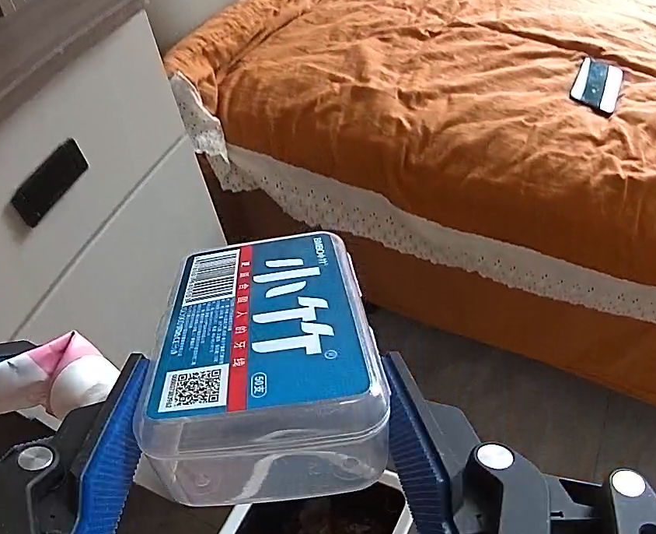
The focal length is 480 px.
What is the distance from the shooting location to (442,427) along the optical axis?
0.297ft

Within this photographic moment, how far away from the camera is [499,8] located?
809 millimetres

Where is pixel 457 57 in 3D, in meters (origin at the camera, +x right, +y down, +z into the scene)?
(0.218, -0.333, 0.702)

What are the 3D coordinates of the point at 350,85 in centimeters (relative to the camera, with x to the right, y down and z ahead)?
(3.6, -25.8, 65.0)

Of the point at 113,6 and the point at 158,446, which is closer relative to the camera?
the point at 158,446

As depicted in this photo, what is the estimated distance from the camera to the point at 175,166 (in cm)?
47.2

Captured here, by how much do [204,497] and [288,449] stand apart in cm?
2.6

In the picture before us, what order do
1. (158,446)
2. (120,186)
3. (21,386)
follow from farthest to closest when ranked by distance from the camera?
(120,186), (21,386), (158,446)

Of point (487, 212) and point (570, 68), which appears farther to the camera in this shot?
point (570, 68)

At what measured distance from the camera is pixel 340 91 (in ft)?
2.124

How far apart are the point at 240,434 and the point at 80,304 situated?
1.214 feet

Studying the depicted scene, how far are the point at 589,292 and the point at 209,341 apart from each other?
623 mm

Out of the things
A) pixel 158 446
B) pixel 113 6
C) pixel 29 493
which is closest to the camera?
pixel 29 493

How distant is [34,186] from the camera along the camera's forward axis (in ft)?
1.014

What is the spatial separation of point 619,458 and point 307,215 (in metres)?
0.779

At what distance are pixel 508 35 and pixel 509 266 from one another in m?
0.433

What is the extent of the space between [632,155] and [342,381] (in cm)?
64.5

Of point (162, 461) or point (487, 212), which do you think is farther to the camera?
point (487, 212)

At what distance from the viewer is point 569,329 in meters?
0.679

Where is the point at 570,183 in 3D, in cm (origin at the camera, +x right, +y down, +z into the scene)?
(30.8, -10.1, 54.1)

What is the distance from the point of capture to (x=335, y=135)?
0.628 m

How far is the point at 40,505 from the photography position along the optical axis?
0.200ft

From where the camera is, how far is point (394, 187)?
0.623m
